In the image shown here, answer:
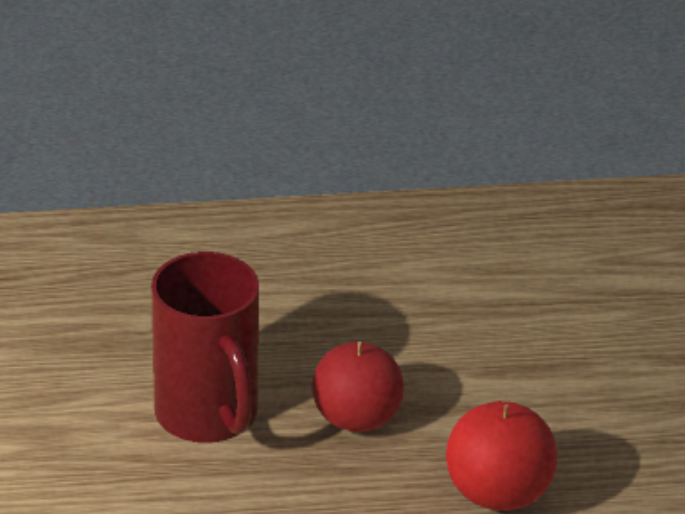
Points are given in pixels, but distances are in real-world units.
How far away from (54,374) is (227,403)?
141 mm

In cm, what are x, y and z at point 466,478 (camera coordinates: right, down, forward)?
(7.9, 14.2, 161.3)

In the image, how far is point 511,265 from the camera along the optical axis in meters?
1.847

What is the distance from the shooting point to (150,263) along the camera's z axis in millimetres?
1836

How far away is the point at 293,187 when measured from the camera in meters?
2.978

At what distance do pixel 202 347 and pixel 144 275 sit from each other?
7.98 inches

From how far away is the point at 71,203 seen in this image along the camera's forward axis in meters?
2.941

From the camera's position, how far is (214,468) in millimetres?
1666

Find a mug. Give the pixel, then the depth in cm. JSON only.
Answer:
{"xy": [205, 351], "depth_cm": 163.5}

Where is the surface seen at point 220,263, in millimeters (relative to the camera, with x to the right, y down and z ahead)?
(-81, 4, 1675)

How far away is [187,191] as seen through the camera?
9.733 ft

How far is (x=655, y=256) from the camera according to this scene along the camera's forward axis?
186.0cm

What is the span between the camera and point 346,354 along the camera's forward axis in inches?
65.95
